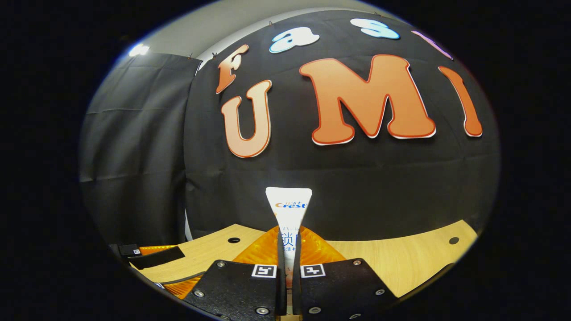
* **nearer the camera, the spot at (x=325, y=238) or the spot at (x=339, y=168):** The spot at (x=339, y=168).
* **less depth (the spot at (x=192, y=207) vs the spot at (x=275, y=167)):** The spot at (x=275, y=167).
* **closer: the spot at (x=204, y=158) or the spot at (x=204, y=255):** The spot at (x=204, y=255).
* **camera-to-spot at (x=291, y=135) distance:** 435 mm.
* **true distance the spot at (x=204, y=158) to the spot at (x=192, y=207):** 332 mm.
